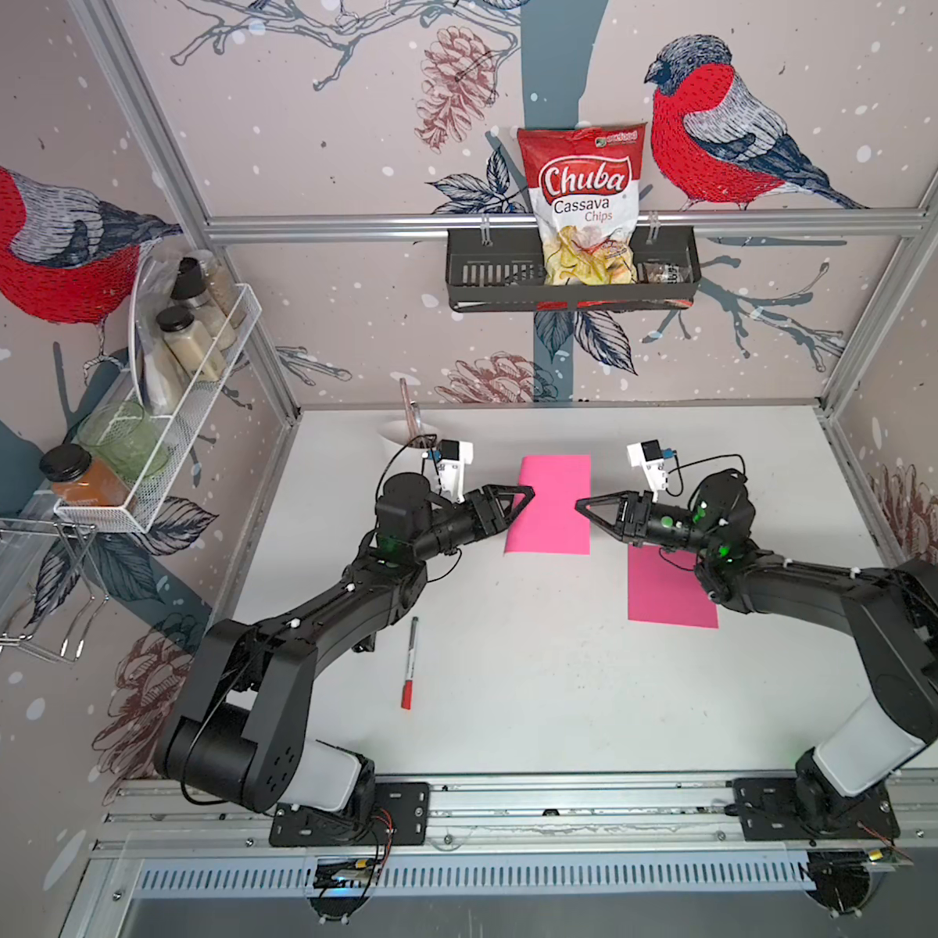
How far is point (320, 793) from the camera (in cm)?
58.5
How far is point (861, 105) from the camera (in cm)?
84.4
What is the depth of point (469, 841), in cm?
73.6
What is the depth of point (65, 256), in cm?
70.7
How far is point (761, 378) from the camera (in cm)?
123.5
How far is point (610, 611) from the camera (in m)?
0.931
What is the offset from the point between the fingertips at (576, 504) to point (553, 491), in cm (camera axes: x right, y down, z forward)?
-3.3, -1.8, 1.0
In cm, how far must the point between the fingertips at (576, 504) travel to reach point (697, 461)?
17.7
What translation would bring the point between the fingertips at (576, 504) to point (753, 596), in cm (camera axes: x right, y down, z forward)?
19.5, 9.5, -14.1
